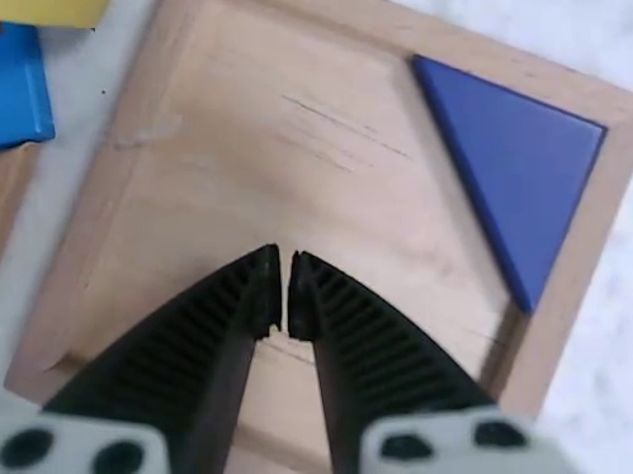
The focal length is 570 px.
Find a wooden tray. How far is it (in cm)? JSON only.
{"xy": [270, 122], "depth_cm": 14.1}
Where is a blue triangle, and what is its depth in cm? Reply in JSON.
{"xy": [524, 153], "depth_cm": 13.5}
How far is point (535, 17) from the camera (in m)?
0.141
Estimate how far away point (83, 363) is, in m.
0.141
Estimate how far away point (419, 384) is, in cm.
8.6
